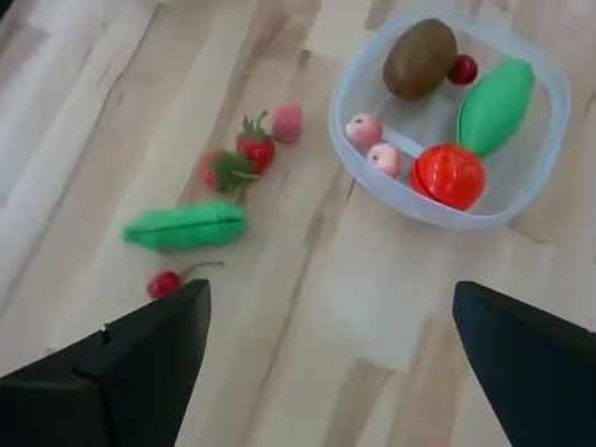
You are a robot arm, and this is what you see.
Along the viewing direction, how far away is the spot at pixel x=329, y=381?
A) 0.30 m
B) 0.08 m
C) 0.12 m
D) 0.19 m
A)
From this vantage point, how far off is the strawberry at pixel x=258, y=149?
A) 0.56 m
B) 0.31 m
B)
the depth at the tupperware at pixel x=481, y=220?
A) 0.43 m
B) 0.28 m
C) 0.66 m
B)
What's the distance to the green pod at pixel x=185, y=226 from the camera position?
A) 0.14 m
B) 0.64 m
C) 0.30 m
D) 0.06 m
C)
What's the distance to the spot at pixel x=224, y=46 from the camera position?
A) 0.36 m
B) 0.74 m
A)
